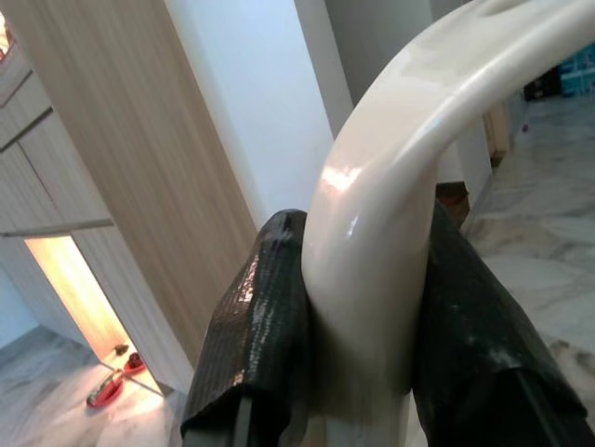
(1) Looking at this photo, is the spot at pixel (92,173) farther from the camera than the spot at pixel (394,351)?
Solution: Yes
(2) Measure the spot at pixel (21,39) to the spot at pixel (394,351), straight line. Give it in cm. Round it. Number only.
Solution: 111
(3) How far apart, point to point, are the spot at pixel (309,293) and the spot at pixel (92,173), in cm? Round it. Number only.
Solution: 102
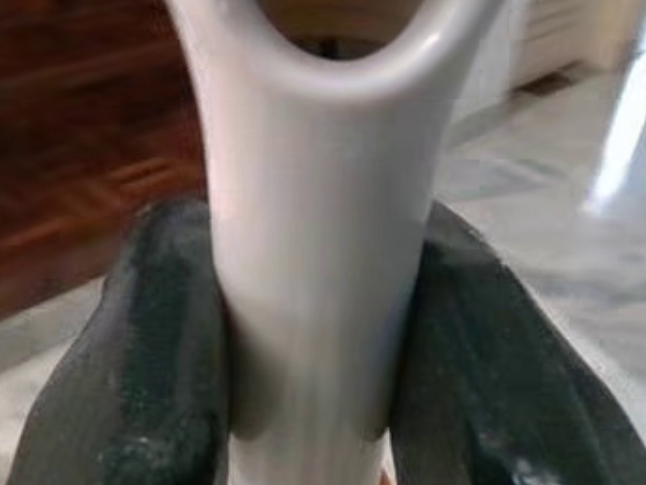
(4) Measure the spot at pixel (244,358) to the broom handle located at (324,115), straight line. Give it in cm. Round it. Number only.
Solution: 3
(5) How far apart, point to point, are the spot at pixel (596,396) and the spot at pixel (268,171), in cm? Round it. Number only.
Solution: 3
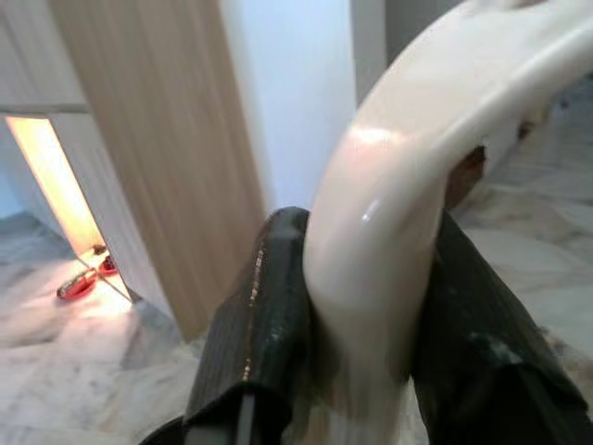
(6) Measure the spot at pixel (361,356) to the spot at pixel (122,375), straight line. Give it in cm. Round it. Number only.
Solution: 130
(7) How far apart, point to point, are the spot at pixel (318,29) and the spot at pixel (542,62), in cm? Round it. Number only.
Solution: 89
